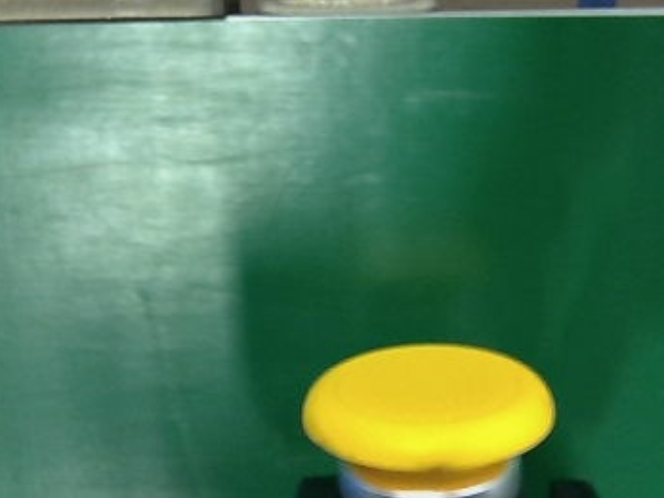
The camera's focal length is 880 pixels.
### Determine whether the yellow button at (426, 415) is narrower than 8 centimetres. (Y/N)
Y

